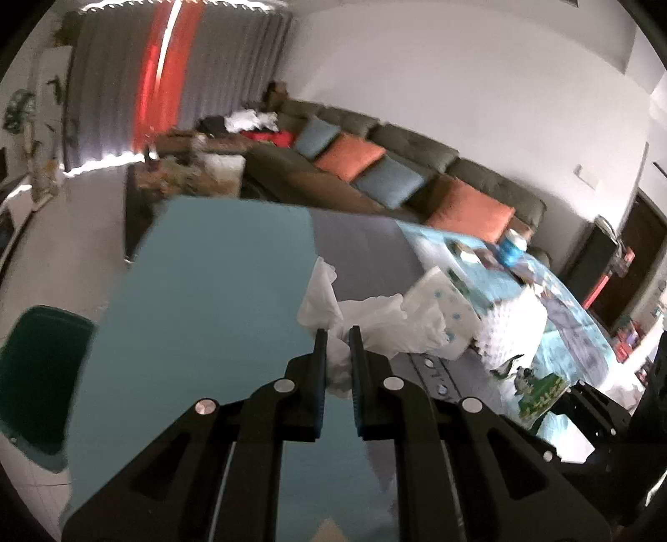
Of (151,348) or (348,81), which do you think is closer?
(151,348)

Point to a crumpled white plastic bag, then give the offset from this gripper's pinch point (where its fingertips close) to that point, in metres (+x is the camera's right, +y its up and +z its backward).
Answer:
(375, 321), offset (0.019, 0.010, 0.011)

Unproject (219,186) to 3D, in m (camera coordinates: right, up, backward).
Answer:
(-0.497, 0.353, -0.965)

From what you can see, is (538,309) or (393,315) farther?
(538,309)

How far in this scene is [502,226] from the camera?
1193 millimetres

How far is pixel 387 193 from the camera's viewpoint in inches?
62.15

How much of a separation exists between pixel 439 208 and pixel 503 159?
69.2 centimetres

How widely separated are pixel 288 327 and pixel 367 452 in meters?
0.12

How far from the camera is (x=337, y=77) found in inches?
89.80

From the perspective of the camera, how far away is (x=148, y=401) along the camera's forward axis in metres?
0.12

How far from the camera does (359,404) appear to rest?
0.235 feet

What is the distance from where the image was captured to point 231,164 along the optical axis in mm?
954

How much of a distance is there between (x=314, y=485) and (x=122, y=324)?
19.3cm

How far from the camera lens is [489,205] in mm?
1215

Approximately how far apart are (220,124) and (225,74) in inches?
42.62

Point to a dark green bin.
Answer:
(42, 367)

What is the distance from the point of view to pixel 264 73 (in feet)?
9.16

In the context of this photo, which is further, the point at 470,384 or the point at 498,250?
the point at 498,250

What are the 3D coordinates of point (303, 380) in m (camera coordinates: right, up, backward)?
(-0.012, -0.039, -0.082)
